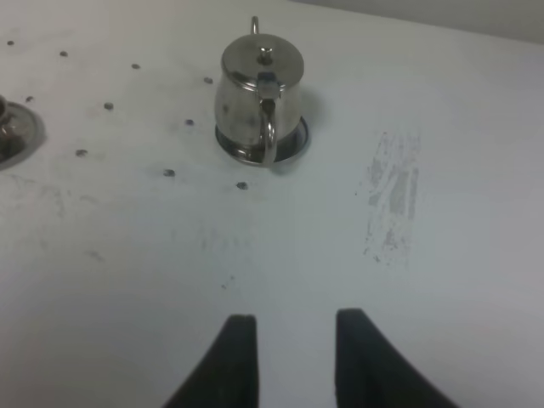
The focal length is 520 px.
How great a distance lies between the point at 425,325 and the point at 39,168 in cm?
36.5

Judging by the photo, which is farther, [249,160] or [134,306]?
[249,160]

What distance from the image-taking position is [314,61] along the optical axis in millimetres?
610

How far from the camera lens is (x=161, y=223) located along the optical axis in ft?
1.476

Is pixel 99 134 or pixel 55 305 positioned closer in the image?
pixel 55 305

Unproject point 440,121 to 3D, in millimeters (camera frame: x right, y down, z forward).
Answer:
(178, -89, 557)

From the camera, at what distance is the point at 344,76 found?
0.596 meters

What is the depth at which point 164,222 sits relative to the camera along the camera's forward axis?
451mm

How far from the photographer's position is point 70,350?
377 mm

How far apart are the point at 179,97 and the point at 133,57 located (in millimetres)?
88

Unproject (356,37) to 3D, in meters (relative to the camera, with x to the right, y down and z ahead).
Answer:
(0.102, -0.207, 0.646)

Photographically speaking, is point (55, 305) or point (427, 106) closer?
point (55, 305)

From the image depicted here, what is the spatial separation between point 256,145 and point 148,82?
0.168m

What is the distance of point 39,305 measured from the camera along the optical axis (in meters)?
0.397

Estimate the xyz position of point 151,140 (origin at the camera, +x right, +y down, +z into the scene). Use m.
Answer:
(-0.120, -0.063, 0.512)

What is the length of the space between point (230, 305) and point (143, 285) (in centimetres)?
7.2

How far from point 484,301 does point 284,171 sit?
208 mm

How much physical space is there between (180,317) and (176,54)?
0.333 meters

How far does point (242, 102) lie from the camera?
1.473ft

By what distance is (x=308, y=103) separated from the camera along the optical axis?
563mm

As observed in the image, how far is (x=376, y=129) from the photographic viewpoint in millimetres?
543
